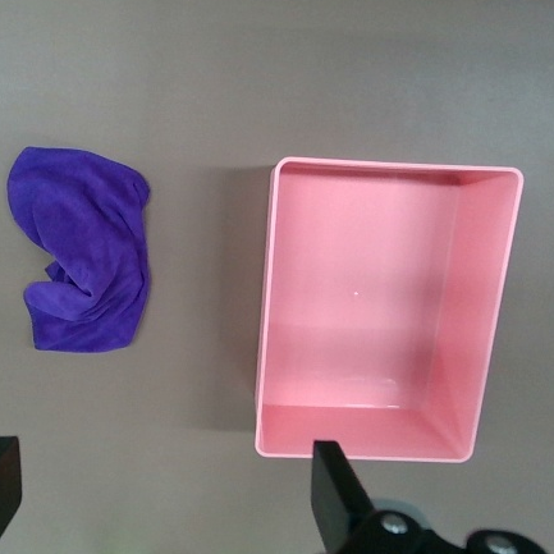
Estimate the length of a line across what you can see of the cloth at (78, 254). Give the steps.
Physical size ≈ 24.2 cm
Edges: (78, 150), (78, 351)
Size in pixels = 351 - 150 = 201 px
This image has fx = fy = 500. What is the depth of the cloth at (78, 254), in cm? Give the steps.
Distance = focal length · physical size / size in pixels = 500 · 24.2 / 201 = 60.2 cm
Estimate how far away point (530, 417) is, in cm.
63.9
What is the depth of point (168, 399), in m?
0.637
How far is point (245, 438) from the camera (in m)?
0.648
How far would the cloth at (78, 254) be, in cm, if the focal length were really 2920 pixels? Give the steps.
Distance = focal length · physical size / size in pixels = 2920 · 24.2 / 201 = 351.6 cm
